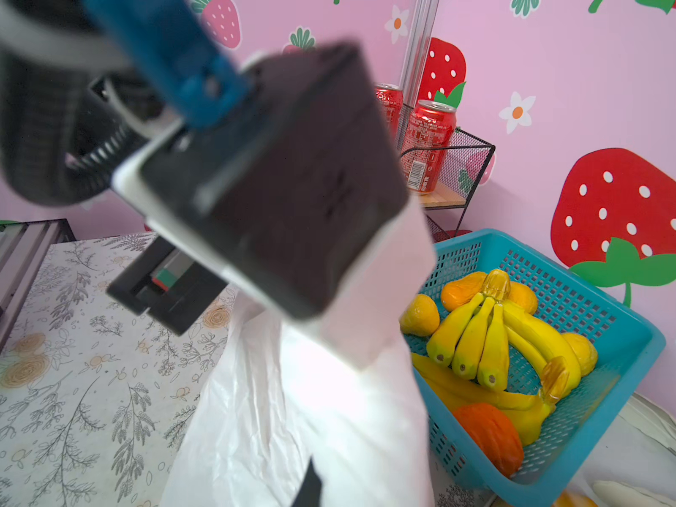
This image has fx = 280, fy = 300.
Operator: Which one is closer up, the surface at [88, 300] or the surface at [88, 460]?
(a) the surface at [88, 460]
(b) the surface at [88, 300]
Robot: (a)
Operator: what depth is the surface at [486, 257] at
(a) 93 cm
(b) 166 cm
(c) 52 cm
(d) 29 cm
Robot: (c)
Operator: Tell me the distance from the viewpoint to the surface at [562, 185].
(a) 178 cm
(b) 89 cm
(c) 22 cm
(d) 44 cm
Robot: (d)
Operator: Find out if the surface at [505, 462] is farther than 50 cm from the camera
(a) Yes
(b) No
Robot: (b)
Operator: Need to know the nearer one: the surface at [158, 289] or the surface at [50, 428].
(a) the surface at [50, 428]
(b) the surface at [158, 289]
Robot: (b)
